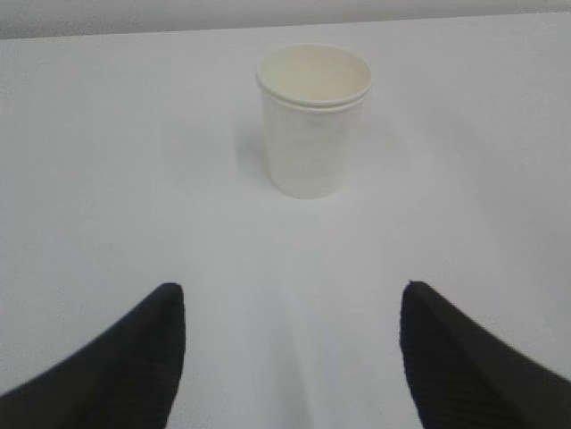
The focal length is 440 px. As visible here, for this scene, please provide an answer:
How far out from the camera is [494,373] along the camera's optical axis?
0.08 meters

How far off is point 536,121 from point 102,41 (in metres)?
0.43

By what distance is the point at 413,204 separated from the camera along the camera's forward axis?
12.10 inches

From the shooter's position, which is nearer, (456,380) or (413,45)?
(456,380)

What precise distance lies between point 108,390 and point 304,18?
53.9 cm

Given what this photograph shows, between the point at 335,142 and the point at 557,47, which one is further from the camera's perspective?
the point at 557,47

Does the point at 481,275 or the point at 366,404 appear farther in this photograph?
the point at 481,275

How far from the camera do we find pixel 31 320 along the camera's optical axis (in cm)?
23.5

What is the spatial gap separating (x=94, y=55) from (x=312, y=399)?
39.1 cm

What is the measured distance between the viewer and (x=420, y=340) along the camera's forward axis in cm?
10.4

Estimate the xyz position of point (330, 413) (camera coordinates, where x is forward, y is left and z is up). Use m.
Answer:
(0.206, -0.021, -0.099)

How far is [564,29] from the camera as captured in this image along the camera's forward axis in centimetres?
52.4

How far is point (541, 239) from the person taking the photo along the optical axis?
0.29 metres

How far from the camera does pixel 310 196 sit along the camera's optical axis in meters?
0.31

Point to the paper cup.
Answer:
[312,119]

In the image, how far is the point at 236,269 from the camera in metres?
0.26

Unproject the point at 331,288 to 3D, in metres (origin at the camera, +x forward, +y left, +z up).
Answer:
(0.256, -0.027, -0.051)

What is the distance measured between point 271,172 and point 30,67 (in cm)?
27.9
